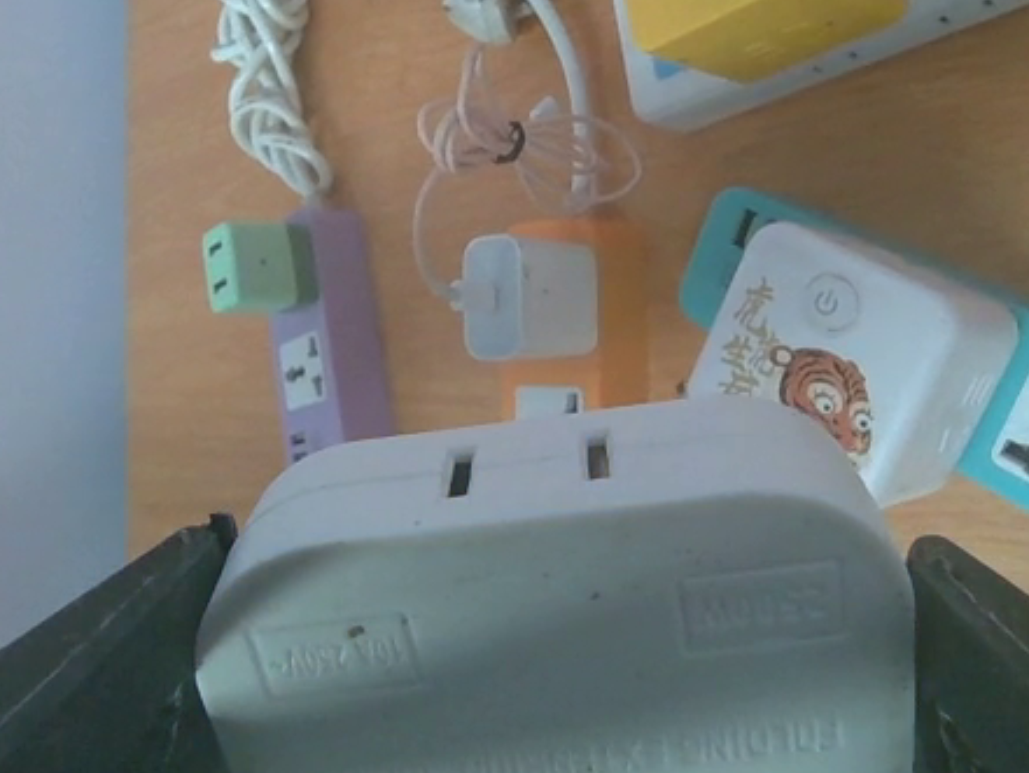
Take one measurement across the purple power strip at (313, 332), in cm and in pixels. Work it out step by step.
Actual size ≈ 5.6 cm
Edges: (273, 338), (379, 323)
Size in pixels = √((379 - 273)² + (338 - 323)²) = 107 px
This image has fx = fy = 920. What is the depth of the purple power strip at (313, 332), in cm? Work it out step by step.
Depth = focal length × actual size / size in pixels = 920 × 5.6 / 107 = 48.1 cm
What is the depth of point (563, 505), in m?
0.078
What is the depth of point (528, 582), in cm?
7.8
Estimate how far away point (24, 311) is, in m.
0.649
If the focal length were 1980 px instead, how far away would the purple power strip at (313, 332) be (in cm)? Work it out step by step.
Depth = focal length × actual size / size in pixels = 1980 × 5.6 / 107 = 103.6 cm
